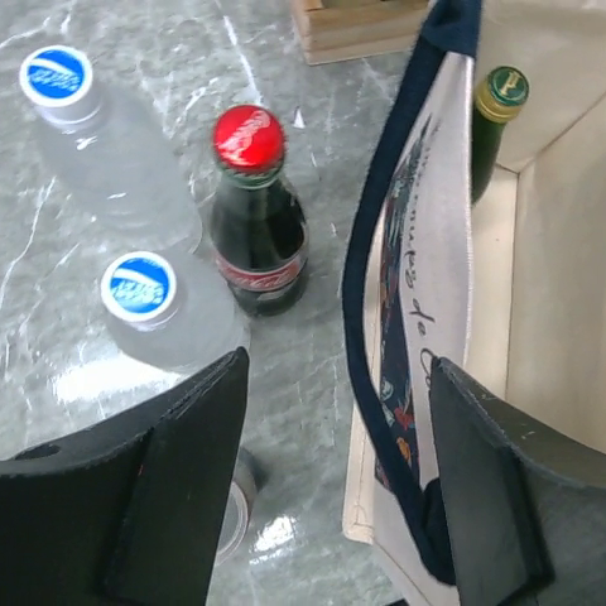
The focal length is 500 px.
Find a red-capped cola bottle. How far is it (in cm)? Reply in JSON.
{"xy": [256, 215], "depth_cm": 22.9}
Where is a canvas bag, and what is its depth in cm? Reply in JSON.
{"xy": [605, 312], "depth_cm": 32.4}
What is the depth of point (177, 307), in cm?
21.6
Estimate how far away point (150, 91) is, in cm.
43.7
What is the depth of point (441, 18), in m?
0.20
